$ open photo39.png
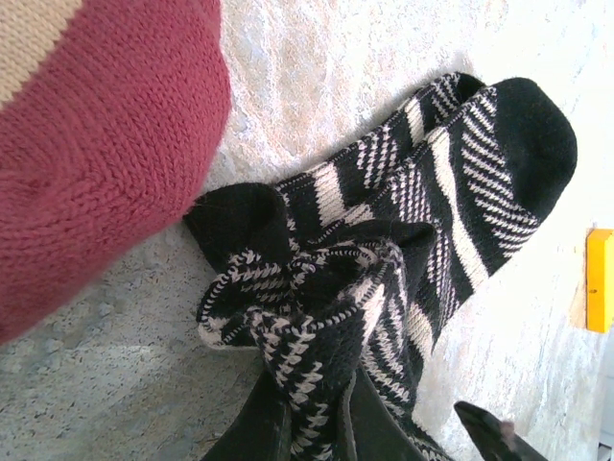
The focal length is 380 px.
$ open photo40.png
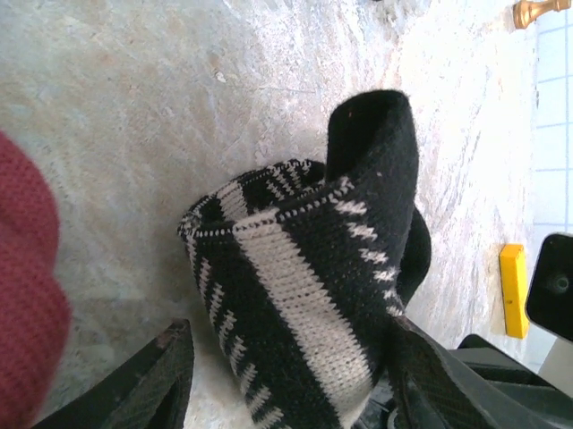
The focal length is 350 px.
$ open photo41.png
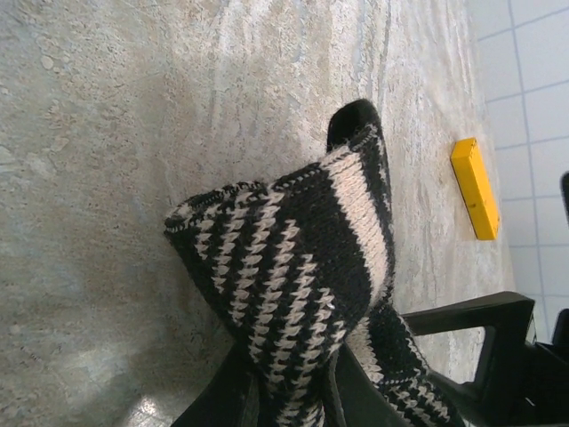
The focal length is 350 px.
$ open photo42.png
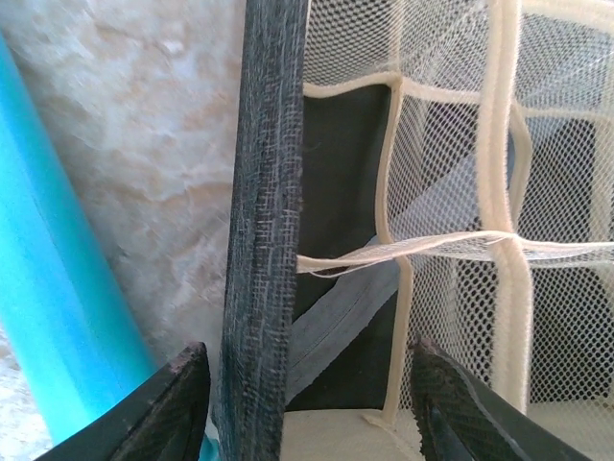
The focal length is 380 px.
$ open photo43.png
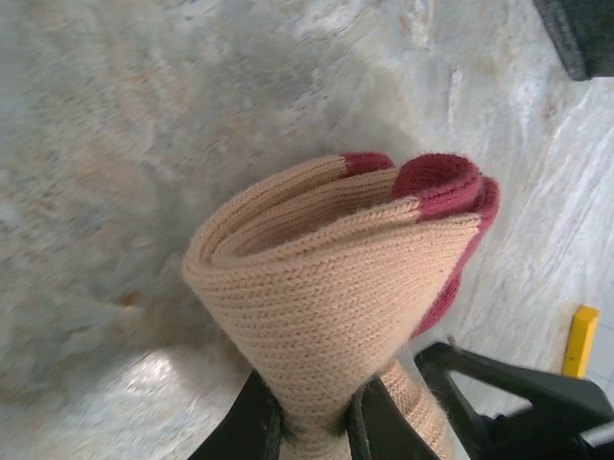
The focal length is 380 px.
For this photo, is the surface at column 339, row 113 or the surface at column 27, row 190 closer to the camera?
surface at column 27, row 190

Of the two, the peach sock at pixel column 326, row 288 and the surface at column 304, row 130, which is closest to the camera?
peach sock at pixel column 326, row 288

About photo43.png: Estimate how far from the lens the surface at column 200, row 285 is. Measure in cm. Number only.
6.8

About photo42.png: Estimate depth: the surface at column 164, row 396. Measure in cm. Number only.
6.7

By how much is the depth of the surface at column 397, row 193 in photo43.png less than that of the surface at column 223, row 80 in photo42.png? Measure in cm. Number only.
6.8

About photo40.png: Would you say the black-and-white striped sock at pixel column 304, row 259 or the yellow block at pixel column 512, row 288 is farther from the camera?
yellow block

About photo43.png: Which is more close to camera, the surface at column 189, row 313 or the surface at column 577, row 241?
surface at column 189, row 313

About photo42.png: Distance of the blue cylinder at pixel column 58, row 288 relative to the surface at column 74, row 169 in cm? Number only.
5.8

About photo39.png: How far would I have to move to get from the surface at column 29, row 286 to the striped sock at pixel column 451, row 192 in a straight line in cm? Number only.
13.7

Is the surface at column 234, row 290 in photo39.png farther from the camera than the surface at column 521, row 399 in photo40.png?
No.

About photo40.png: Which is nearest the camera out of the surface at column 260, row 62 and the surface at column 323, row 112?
surface at column 260, row 62

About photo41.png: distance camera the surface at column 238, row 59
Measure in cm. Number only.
12.6

